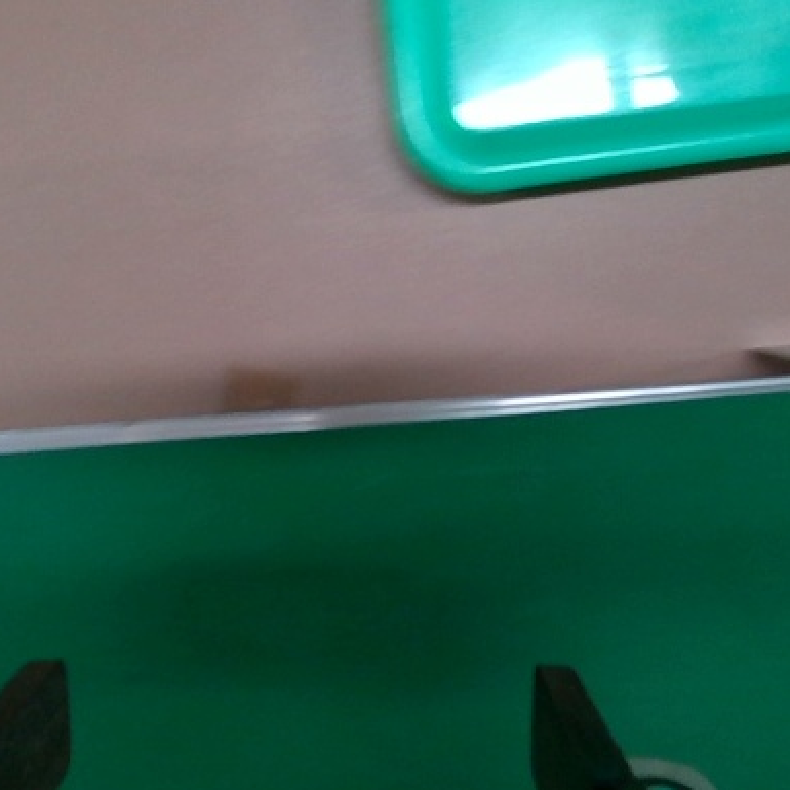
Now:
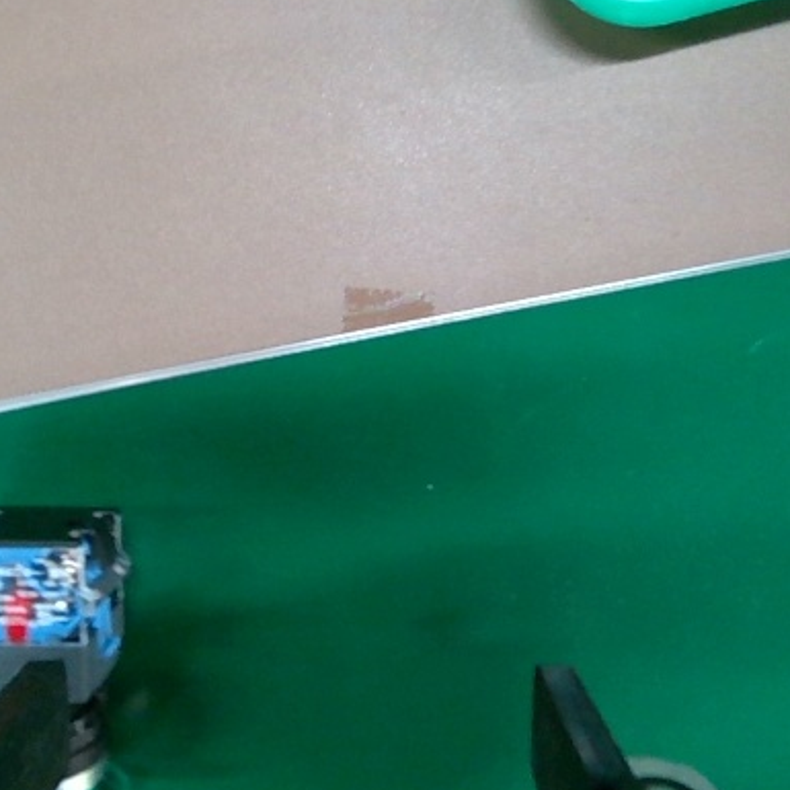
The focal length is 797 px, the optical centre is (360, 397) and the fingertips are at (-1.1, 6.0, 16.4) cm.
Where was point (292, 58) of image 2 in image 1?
[184, 174]
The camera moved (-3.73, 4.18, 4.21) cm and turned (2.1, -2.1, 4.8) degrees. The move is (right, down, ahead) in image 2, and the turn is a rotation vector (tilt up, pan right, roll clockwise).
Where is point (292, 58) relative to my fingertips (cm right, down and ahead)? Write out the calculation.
Match in image 1: (184, 174)
Lens distortion: small
With the camera's turn undone = (184, 174) rotated by (-2.1, 2.1, -4.8) degrees = (199, 221)
Shift in y = 221 - 58 = 163 px
Pixels from centre = 221 - 397 = -176 px
Depth = (focal length × move down - pixels from centre × move ahead) / shift = (797 × 4.18 - (-176) × 4.21) / 163 = (3331.46 - (-740.96)) / 163 = 4072.42 / 163 = 25.0 cm
Right of the camera = (x - centre x) × depth / focal length = (292 - 360) × 25.0 / 797 = -2.1 cm
Down from the camera = (y - centre y) × depth / focal length = (58 - 397) × 25.0 / 797 = -10.6 cm
From the fingertips = (right, down, depth) - fingertips = (-2.1, -10.6, 25.0) - (-1.1, 6.0, 16.4) = (-1.0, -16.6, 8.6) cm
Between the fingers? no
